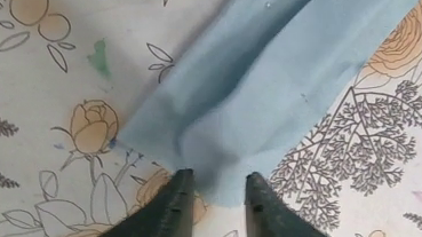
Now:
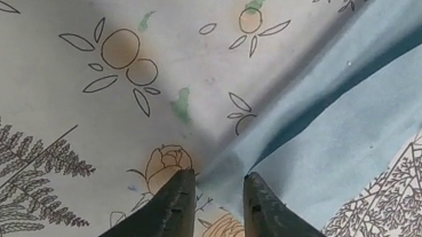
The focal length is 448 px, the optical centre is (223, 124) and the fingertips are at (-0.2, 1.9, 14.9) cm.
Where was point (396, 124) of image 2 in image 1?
[324, 68]
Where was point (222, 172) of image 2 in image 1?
[149, 126]
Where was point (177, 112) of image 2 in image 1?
[96, 66]
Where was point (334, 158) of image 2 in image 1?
[266, 107]
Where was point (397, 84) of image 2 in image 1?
[317, 24]
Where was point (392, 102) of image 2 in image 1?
[317, 45]
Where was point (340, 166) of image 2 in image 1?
[273, 115]
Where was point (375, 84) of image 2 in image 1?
[297, 25]
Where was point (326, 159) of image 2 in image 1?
[255, 105]
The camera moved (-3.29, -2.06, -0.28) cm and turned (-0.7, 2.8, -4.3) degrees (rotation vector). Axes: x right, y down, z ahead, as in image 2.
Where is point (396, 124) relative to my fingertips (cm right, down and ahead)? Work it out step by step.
In image 1: (324, 68)
Lens distortion: small
Without the rotation = (324, 68) rotated by (0.7, -2.8, 4.3) degrees = (305, 70)
Disparity in x = 305 - 396 = -91 px
Pixels from centre = 305 - 223 = 82 px
Depth = (focal length * move right - pixels from centre * move ahead) / disparity = (448 * (-3.29) - 82 * (-0.28)) / (-91) = (-1473.92 - (-22.96)) / (-91) = -1450.96 / (-91) = 15.9 cm
Right of the camera = (x - centre x) * depth / focal length = (396 - 223) * 15.9 / 448 = 6.1 cm
Down from the camera = (y - centre y) * depth / focal length = (124 - 124) * 15.9 / 448 = 0.0 cm
From the fingertips = (right, down, depth) - fingertips = (6.1, 0.0, 15.9) - (-0.2, 1.9, 14.9) = (6.3, -1.9, 1.0) cm
Between the fingers? no
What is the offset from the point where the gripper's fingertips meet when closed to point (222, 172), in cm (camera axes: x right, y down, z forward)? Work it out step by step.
In image 1: (149, 126)
Lens distortion: small
Without the rotation = (149, 126) rotated by (0.7, -2.8, 4.3) degrees = (127, 114)
Disparity in x = 127 - 222 = -95 px
Pixels from centre = 127 - 223 = -96 px
Depth = (focal length * move right - pixels from centre * move ahead) / disparity = (448 * (-3.29) - (-96) * (-0.28)) / (-95) = (-1473.92 - 26.88) / (-95) = -1500.8 / (-95) = 15.8 cm
Right of the camera = (x - centre x) * depth / focal length = (222 - 223) * 15.8 / 448 = 0.0 cm
Down from the camera = (y - centre y) * depth / focal length = (172 - 124) * 15.8 / 448 = 1.7 cm
From the fingertips = (right, down, depth) - fingertips = (0.0, 1.7, 15.8) - (-0.2, 1.9, 14.9) = (0.2, -0.2, 0.9) cm
Between the fingers? maybe
